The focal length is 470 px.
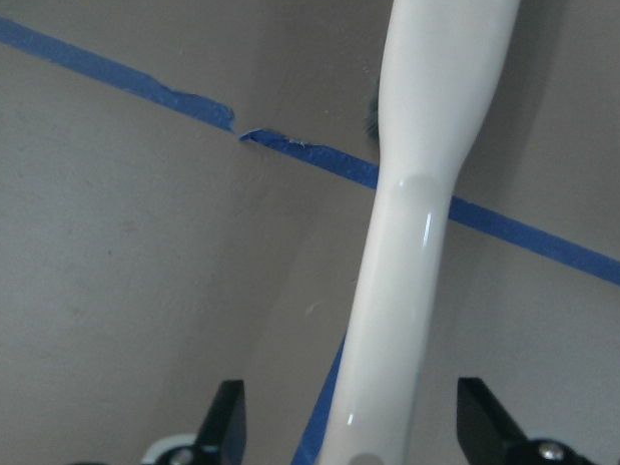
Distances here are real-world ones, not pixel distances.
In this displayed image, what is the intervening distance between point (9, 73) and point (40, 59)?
15 mm

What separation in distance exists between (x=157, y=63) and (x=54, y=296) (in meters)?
0.112

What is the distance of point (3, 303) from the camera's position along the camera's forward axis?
0.683ft

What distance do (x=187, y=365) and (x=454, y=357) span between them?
4.69 inches

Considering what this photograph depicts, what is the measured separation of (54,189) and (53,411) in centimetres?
10.1

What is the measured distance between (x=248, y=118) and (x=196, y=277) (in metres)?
0.072

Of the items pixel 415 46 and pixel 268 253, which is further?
pixel 268 253

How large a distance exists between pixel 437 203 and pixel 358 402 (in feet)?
0.202

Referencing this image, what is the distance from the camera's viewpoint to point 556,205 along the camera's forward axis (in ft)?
0.651

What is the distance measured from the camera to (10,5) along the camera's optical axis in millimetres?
195

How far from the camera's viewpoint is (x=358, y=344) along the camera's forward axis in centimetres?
13.1

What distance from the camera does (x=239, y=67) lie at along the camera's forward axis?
19.5cm

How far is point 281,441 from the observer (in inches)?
8.35

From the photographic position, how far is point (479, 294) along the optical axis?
20.3 cm

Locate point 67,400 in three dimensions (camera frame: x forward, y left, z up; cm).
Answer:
(21.2, 11.0, -7.6)

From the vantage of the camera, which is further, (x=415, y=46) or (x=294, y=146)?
(x=294, y=146)

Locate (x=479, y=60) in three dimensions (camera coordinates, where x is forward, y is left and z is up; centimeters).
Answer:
(14.1, -5.2, 5.2)

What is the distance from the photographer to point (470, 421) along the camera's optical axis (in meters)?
0.137

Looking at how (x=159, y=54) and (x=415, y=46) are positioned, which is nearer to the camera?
(x=415, y=46)

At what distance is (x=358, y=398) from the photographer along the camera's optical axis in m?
0.127

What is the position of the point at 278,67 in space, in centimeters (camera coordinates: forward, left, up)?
(19.5, 1.3, 6.9)
